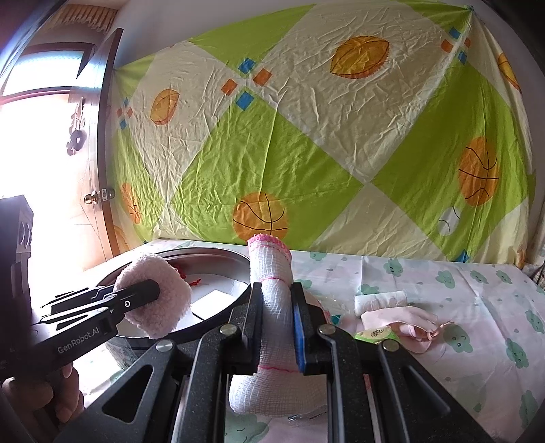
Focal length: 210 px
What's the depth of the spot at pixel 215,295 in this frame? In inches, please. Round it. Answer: The depth is 12 inches.
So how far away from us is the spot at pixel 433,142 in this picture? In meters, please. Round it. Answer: I'd say 0.32 meters.
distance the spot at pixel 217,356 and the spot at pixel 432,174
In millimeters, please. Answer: Around 494 millimeters.
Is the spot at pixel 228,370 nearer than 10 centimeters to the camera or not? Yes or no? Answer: Yes
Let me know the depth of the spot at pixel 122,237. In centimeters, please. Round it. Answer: The spot at pixel 122,237 sits about 83 centimeters away.
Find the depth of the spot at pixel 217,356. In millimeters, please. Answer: 62 millimeters, roughly.
